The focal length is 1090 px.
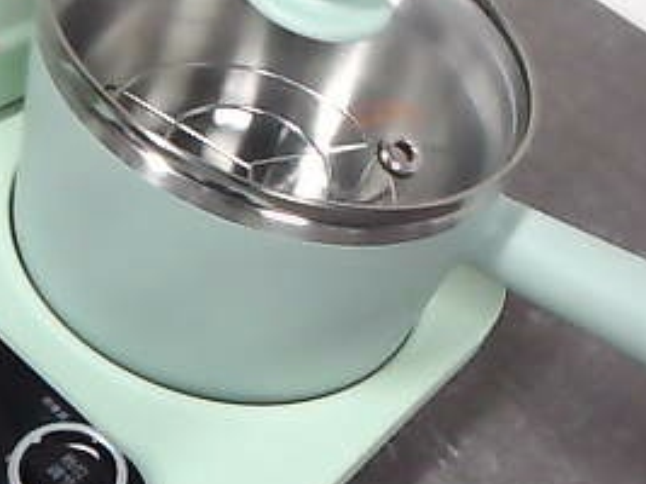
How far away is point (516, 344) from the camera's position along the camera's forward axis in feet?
1.603

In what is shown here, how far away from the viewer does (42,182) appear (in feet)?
1.076

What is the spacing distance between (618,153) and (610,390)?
0.567 ft

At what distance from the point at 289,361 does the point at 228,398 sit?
2.6cm

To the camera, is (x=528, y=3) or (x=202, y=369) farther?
(x=528, y=3)

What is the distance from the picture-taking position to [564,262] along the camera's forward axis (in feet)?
1.152

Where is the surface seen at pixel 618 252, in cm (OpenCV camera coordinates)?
(9.5, 0.4, 35.7)

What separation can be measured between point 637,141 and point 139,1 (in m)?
0.356

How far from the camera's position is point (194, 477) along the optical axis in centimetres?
32.6

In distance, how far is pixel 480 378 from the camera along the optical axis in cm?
46.8

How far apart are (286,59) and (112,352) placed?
10.7 cm

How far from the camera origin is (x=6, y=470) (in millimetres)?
302

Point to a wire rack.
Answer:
[245,143]

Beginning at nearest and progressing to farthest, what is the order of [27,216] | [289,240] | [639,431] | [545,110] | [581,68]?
[289,240] < [27,216] < [639,431] < [545,110] < [581,68]

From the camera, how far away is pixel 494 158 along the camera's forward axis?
13.38 inches

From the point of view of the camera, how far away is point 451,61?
14.40 inches

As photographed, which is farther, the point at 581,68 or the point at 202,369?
the point at 581,68

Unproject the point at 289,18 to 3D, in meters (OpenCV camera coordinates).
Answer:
(-0.010, -0.064, 0.314)
